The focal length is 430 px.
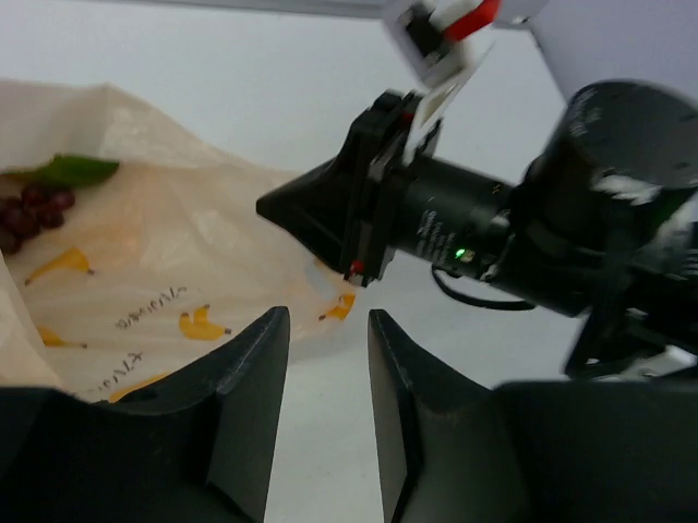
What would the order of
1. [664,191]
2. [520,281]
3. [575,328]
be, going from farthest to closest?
[575,328] → [520,281] → [664,191]

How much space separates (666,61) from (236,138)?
652mm

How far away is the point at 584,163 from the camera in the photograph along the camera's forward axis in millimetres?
158

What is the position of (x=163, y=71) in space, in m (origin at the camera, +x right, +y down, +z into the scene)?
(-0.222, -0.241, 0.516)

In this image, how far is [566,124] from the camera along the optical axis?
0.163 meters

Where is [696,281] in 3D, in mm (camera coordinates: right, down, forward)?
(157, 6, 187)

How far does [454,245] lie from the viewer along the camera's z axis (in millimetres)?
218

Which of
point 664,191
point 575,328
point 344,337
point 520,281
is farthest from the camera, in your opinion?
point 575,328

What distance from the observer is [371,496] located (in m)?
0.425

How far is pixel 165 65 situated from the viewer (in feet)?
1.709

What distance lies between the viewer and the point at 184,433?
61 millimetres

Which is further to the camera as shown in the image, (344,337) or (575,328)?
(575,328)

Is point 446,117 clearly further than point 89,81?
Yes

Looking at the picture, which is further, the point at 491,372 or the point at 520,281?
the point at 491,372

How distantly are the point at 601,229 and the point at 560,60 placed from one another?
77.4 centimetres

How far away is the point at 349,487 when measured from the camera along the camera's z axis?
42.1 centimetres

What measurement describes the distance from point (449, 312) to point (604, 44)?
1.834ft

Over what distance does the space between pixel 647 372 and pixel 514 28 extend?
2.783 feet

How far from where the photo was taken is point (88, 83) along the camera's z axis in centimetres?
47.6

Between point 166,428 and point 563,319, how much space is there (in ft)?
2.112

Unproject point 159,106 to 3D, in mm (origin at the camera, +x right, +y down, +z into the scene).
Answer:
(-217, -191, 498)

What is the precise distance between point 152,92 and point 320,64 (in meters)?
0.241

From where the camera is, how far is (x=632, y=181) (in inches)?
5.95
